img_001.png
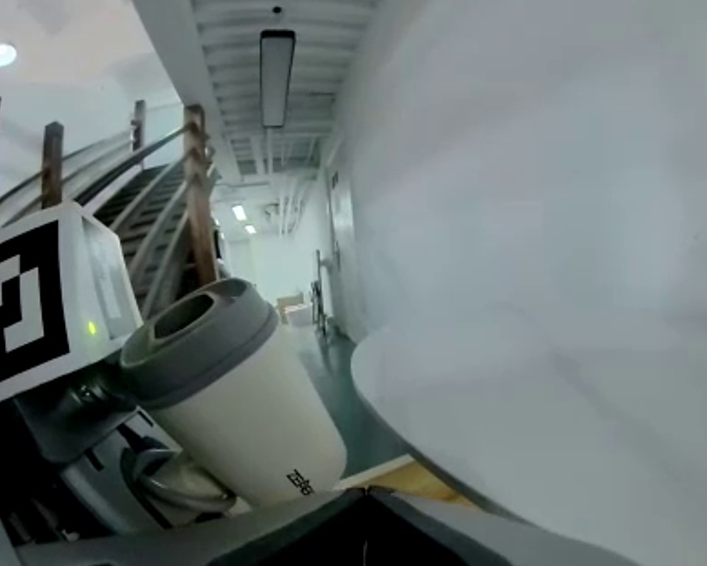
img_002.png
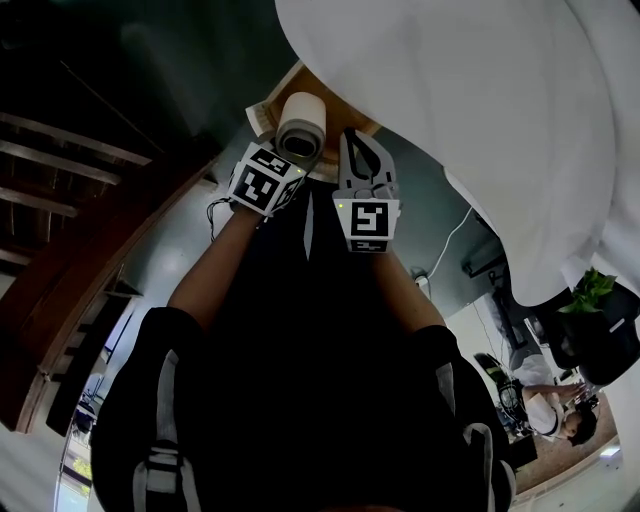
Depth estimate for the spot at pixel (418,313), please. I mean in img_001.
Around 1.47 metres.
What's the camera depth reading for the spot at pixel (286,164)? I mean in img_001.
Around 3.78 metres.
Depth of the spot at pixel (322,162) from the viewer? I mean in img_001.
Around 3.51 metres.
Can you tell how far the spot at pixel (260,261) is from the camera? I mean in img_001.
Around 4.86 metres.
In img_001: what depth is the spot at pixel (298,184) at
Around 4.23 metres.
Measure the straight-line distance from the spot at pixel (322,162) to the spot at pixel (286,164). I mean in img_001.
Around 0.60 metres.
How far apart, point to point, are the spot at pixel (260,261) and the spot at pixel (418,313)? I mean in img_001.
Around 3.97 metres.
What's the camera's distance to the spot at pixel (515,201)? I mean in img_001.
Around 0.79 metres.
